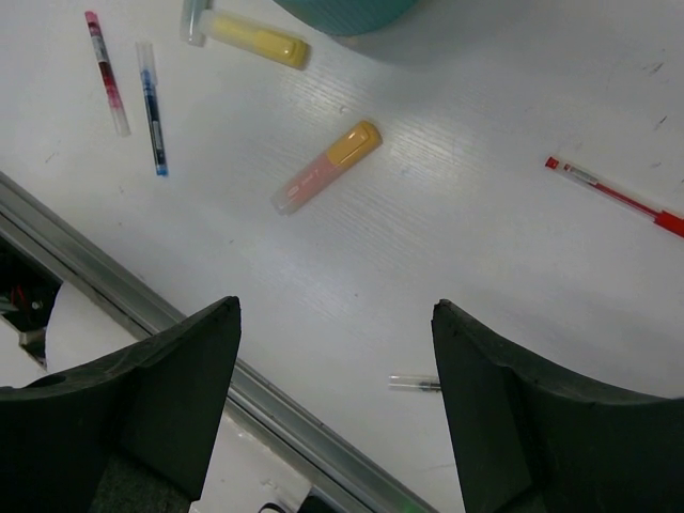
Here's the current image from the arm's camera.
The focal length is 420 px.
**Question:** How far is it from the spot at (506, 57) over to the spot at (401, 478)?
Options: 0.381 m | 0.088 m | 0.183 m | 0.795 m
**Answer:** 0.381 m

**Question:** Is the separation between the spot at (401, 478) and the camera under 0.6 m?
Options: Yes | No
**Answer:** Yes

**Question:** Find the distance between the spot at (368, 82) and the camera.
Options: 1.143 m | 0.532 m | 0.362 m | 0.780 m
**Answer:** 0.362 m

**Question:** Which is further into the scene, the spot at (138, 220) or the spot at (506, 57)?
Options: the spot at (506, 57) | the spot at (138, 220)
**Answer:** the spot at (138, 220)

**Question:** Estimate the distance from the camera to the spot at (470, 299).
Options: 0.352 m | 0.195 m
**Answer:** 0.352 m

